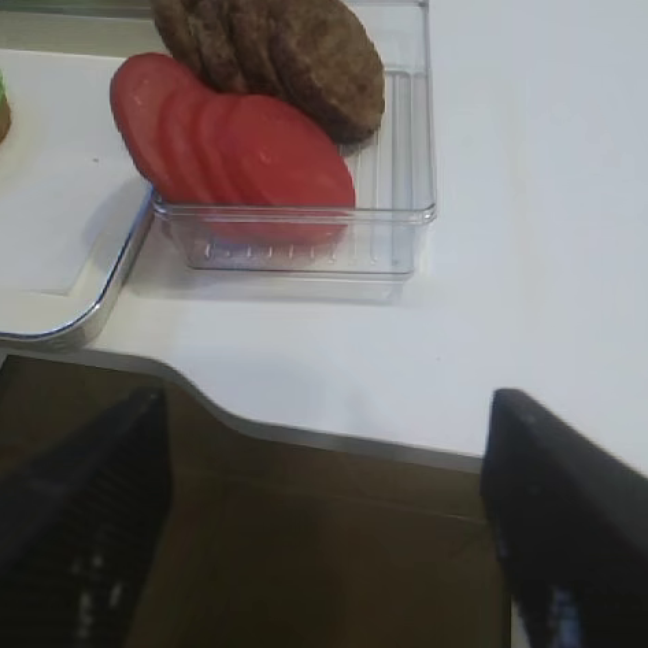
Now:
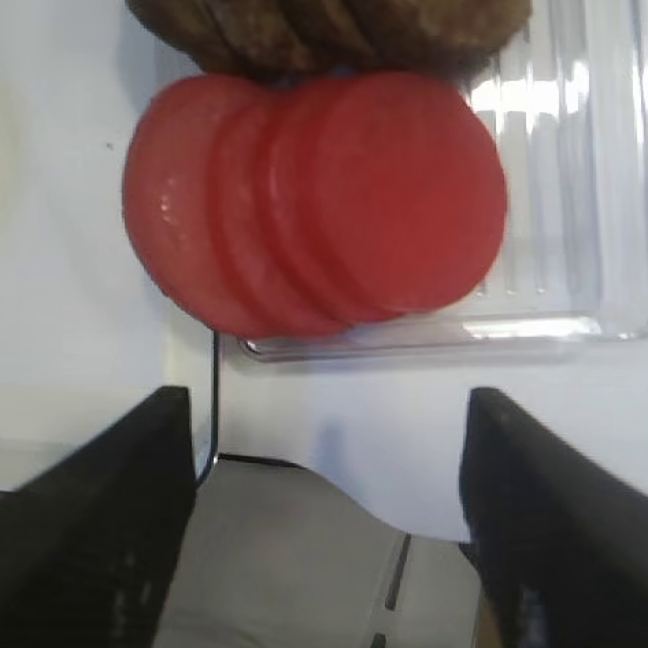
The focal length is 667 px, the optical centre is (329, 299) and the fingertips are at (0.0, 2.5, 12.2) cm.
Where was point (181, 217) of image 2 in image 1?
[144, 100]
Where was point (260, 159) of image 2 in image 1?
[201, 107]
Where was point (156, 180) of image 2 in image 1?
[135, 79]
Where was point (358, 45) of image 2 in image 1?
[274, 80]
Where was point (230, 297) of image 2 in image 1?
[159, 154]
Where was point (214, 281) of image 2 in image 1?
[153, 139]
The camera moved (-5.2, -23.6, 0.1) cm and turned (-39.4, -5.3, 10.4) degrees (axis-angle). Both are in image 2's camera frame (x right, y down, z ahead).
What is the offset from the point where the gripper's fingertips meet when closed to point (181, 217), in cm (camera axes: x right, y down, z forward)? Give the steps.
Match in image 1: (144, 100)
Lens distortion: small
With the camera's turn undone = (144, 100) rotated by (39.4, 5.3, -10.4) degrees = (2, -585)
Disparity in y = -585 − 217 = -802 px
Pixels from centre = -585 − 299 = -884 px
Depth = (focal length × move down − pixels from centre × move ahead) ÷ disparity = (667 × (-23.6) − (-884) × 0.1) ÷ (-802) = (-15741.2 − (-88.4)) ÷ (-802) = -15652.8 ÷ (-802) = 19.5 cm
Right of the camera = (x − centre x) × depth ÷ focal length = (181 − 329) × 19.5 ÷ 667 = -4.3 cm
Down from the camera = (y − centre y) × depth ÷ focal length = (217 − 299) × 19.5 ÷ 667 = -2.4 cm
From the fingertips = (right, down, depth) − fingertips = (-4.3, -2.4, 19.5) − (0.0, 2.5, 12.2) = (-4.3, -4.9, 7.3) cm
Between the fingers? no
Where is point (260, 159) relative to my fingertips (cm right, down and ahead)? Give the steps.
Match in image 1: (201, 107)
Lens distortion: small
With the camera's turn undone = (201, 107) rotated by (39.4, 5.3, -10.4) degrees = (92, -597)
Disparity in y = -597 − 159 = -756 px
Pixels from centre = -597 − 299 = -896 px
Depth = (focal length × move down − pixels from centre × move ahead) ÷ disparity = (667 × (-23.6) − (-896) × 0.1) ÷ (-756) = (-15741.2 − (-89.6)) ÷ (-756) = -15651.6 ÷ (-756) = 20.7 cm
Right of the camera = (x − centre x) × depth ÷ focal length = (260 − 329) × 20.7 ÷ 667 = -2.1 cm
Down from the camera = (y − centre y) × depth ÷ focal length = (159 − 299) × 20.7 ÷ 667 = -4.3 cm
From the fingertips = (right, down, depth) − fingertips = (-2.1, -4.3, 20.7) − (0.0, 2.5, 12.2) = (-2.1, -6.8, 8.5) cm
Between the fingers? no
